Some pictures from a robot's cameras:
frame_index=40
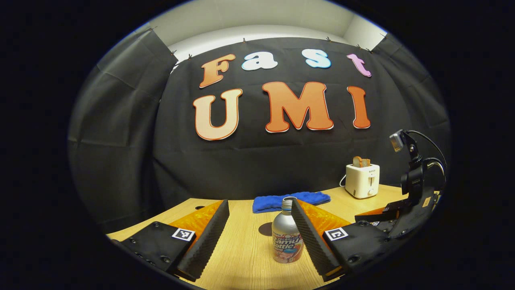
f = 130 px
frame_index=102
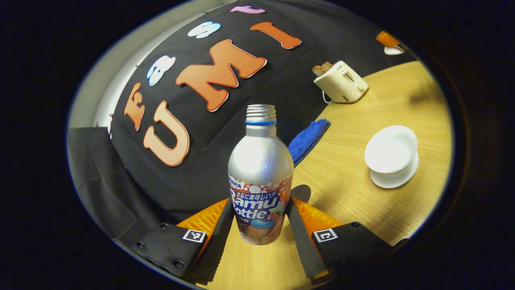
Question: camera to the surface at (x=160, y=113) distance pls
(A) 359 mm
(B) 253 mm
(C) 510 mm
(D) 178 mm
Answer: (C)

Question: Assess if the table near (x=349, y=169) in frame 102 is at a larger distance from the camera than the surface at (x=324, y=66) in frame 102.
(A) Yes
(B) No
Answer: (B)

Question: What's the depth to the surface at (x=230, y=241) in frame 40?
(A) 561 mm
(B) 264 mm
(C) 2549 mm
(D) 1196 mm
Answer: (B)

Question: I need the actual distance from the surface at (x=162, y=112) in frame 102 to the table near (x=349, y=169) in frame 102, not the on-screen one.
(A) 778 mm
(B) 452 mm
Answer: (A)

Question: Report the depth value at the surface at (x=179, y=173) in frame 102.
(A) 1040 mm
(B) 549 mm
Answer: (B)

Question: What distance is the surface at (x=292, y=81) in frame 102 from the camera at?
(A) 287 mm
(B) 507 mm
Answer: (B)

